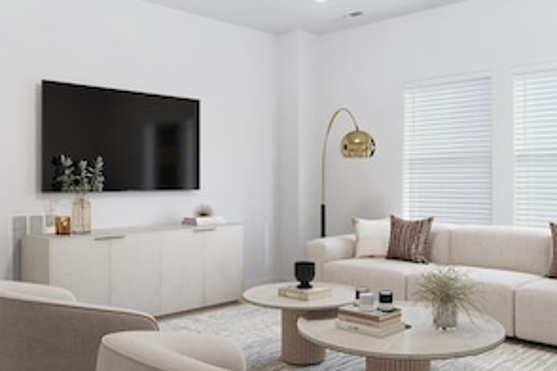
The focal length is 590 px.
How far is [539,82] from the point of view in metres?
4.85

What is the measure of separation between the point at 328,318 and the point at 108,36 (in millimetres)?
3205

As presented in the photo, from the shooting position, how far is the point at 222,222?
549 cm

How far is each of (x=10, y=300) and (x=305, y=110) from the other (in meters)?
4.55

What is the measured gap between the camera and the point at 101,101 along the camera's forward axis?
16.3ft

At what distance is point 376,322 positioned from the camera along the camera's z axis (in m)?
2.86

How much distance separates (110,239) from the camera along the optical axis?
457cm

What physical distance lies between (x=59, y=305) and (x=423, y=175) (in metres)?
4.11

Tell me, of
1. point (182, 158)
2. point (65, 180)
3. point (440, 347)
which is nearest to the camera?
point (440, 347)

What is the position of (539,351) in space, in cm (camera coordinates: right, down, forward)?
(175, 111, 386)

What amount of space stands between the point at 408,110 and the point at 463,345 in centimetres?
347

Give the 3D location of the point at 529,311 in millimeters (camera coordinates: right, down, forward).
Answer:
(1711, 856, 3923)

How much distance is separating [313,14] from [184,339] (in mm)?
4451

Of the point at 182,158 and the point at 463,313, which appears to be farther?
the point at 182,158

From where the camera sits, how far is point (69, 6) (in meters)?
4.84

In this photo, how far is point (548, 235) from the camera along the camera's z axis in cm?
451

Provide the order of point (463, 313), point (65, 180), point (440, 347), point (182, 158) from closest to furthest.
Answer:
point (440, 347) → point (463, 313) → point (65, 180) → point (182, 158)

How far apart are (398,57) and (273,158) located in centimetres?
173

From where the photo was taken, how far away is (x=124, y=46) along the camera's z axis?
5.21m

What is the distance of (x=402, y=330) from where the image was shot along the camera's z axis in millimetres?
2954

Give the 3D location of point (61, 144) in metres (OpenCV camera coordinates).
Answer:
(-1.71, -0.32, 4.72)

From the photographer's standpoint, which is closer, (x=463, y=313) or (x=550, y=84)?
(x=463, y=313)

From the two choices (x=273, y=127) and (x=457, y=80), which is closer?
(x=457, y=80)
